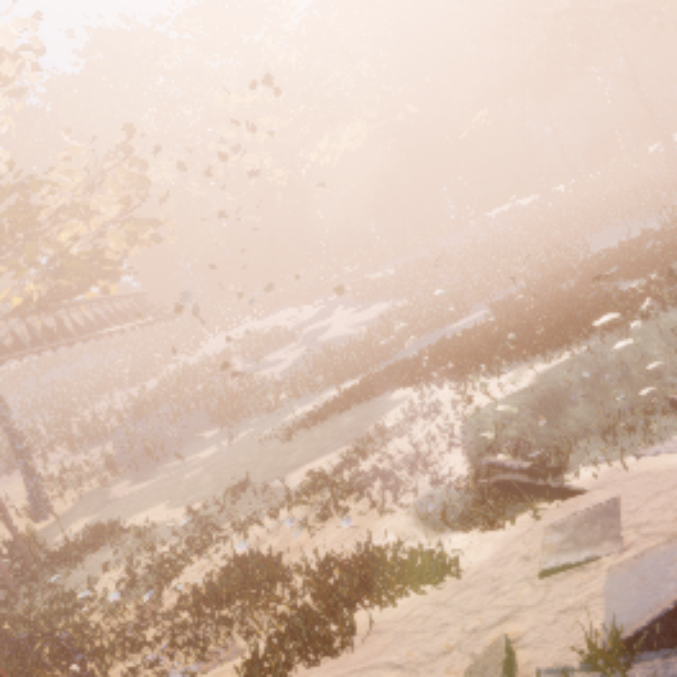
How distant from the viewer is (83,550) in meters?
21.5

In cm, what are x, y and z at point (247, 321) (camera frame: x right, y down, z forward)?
(-672, -143, 6217)

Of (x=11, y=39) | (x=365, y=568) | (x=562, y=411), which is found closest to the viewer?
(x=365, y=568)

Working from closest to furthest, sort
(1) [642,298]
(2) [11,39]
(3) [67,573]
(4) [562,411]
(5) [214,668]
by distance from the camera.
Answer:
(5) [214,668], (4) [562,411], (1) [642,298], (3) [67,573], (2) [11,39]

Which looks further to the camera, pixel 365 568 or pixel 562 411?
pixel 562 411

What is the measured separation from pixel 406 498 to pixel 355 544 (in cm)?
116

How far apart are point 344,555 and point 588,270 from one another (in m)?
19.6

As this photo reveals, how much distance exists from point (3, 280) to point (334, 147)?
27.9 m

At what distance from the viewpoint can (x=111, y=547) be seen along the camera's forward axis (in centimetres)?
2095

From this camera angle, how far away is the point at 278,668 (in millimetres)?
10353

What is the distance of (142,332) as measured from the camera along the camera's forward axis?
7906 cm

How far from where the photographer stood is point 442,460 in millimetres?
14295

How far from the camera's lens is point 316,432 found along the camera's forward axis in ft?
78.8

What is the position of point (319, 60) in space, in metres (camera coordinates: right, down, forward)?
(-1.30, -20.26, 58.46)

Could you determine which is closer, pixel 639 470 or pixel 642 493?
pixel 642 493

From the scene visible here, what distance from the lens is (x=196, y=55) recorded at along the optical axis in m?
60.0

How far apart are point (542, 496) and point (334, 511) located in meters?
4.89

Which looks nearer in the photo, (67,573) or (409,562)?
(409,562)

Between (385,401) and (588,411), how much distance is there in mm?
8991

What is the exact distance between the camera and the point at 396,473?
15.1 meters

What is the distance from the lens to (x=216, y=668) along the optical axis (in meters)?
11.1

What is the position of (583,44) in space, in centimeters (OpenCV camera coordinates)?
(1609, -1930, 5201)

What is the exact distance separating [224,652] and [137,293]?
1366 inches
